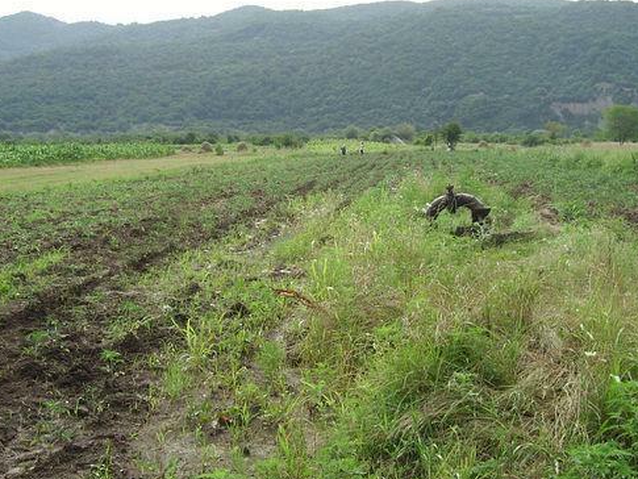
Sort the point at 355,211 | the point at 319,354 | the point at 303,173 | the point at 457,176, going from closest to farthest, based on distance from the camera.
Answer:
the point at 319,354 < the point at 355,211 < the point at 457,176 < the point at 303,173

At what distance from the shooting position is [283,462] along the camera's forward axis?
10.7 feet

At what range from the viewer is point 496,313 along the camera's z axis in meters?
4.41

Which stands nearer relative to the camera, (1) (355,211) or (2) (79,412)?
(2) (79,412)

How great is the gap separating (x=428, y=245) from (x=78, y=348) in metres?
3.77

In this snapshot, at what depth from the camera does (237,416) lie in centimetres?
406

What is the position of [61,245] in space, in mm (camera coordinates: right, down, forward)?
(-3851, 90, 9103)

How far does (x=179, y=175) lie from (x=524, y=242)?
55.9ft

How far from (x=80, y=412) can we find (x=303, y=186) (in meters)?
15.0

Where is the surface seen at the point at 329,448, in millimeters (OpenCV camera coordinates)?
(59, 1134, 3226)

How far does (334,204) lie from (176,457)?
10350 millimetres

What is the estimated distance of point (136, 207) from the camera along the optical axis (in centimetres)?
1307

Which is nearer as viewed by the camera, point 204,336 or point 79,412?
point 79,412

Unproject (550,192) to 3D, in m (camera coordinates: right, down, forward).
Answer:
(5.32, -1.07, 13.41)

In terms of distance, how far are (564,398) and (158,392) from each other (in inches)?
111

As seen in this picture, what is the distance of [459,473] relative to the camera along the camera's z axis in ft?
9.61

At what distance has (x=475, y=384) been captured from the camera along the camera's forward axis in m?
3.74

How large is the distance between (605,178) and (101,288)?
47.3 ft

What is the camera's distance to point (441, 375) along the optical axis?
387cm

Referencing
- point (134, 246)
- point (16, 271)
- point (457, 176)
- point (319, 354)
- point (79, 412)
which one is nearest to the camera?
point (79, 412)

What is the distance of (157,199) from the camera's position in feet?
47.5

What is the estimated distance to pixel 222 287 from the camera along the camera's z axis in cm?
690

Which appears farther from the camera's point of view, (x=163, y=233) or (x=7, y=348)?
(x=163, y=233)
